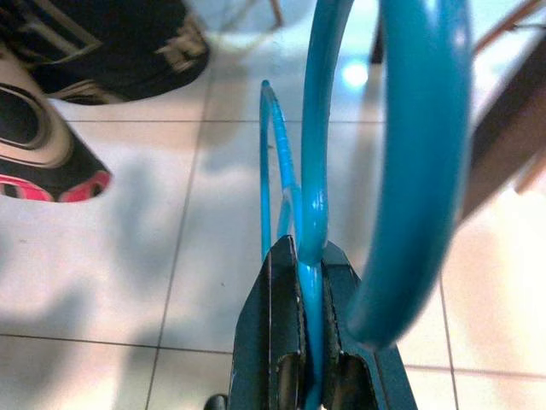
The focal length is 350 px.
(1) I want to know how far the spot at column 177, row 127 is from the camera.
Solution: 34.5 inches
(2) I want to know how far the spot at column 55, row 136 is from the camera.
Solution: 8.1 inches
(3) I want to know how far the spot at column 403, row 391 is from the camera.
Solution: 2.4 inches
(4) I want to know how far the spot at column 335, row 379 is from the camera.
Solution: 2.6 inches
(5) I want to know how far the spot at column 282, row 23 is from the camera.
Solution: 40.8 inches
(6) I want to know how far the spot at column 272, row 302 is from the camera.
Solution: 2.9 inches
